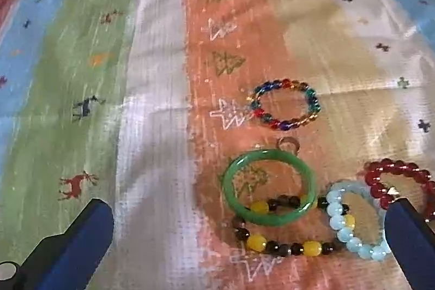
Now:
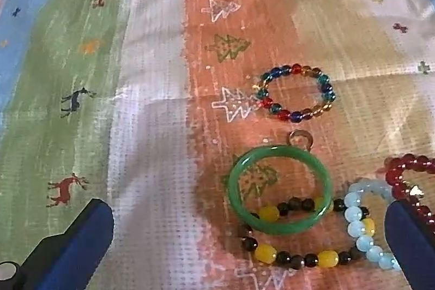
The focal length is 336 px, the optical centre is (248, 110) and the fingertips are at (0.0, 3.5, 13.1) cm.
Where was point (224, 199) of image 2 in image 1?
[220, 195]
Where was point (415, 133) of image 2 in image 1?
[393, 141]
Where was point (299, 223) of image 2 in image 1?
[286, 216]
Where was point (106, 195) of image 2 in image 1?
[114, 191]
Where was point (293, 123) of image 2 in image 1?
[282, 131]
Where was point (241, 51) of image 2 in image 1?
[237, 67]
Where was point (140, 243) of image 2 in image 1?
[145, 233]
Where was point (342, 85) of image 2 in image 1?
[327, 98]
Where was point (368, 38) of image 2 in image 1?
[352, 56]
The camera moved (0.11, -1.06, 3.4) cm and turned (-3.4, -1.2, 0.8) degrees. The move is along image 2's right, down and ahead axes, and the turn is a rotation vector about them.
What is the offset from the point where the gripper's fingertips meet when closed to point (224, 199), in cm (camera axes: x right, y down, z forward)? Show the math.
Same point in image 1: (220, 195)
Lens distortion: small
Without the rotation = (220, 195) rotated by (3.4, 1.2, -0.8) degrees = (228, 174)
Shift in y = 174 − 199 = -25 px
Pixels from centre = 174 − 110 = 64 px
Depth = (focal length × move down − pixels from centre × move ahead) ÷ shift = (336 × (-1.06) − 64 × 3.4) ÷ (-25) = (-356.16 − 217.6) ÷ (-25) = -573.76 ÷ (-25) = 23.0 cm
Right of the camera ≈ -1.7 cm
Down from the camera ≈ 6.3 cm
From the fingertips = (right, down, depth) − fingertips = (-1.7, 6.3, 23.0) − (0.0, 3.5, 13.1) = (-1.7, 2.8, 9.9) cm
Between the fingers? no
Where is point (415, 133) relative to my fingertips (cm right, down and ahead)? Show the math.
Same point in image 1: (393, 141)
Lens distortion: too large to triangulate
Estimated depth ≈ 26.6 cm
Right of the camera ≈ 14.4 cm
Down from the camera ≈ 2.0 cm
From the fingertips = (right, down, depth) − fingertips = (14.4, 2.0, 26.6) − (0.0, 3.5, 13.1) = (14.4, -1.5, 13.5) cm
Between the fingers? no
